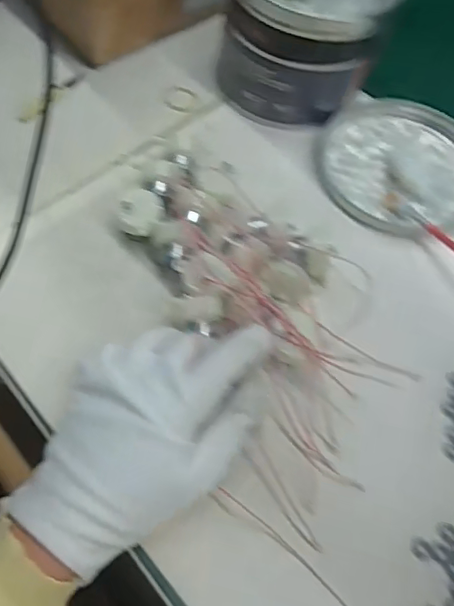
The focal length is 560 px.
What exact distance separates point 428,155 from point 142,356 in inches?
11.81

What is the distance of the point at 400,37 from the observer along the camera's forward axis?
6.501 feet

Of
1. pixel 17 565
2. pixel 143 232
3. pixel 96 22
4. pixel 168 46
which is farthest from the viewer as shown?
pixel 168 46

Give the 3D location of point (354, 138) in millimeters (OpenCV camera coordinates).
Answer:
(100, -137, 490)

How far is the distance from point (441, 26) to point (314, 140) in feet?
5.556

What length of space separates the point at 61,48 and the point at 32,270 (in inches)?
9.08

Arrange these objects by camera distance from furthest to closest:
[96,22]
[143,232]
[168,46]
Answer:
[168,46] → [96,22] → [143,232]

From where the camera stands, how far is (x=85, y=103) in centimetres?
46.7

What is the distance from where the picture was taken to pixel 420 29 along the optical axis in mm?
1926

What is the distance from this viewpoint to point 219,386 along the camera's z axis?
12.38 inches

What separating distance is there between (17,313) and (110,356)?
0.082 m

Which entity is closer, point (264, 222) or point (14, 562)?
point (14, 562)

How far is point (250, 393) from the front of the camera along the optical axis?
12.76 inches

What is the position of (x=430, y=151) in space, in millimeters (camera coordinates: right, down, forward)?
(158, -123, 489)

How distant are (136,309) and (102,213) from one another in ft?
0.278

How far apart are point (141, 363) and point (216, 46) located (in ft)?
1.038

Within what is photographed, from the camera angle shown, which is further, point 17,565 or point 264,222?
point 264,222

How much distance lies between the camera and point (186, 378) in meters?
0.313

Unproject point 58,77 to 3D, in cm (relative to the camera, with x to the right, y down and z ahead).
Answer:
(-14.7, -19.5, 46.4)

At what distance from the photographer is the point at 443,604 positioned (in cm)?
33.0

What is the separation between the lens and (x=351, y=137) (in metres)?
0.490

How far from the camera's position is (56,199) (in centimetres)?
40.9

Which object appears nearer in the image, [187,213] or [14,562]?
[14,562]
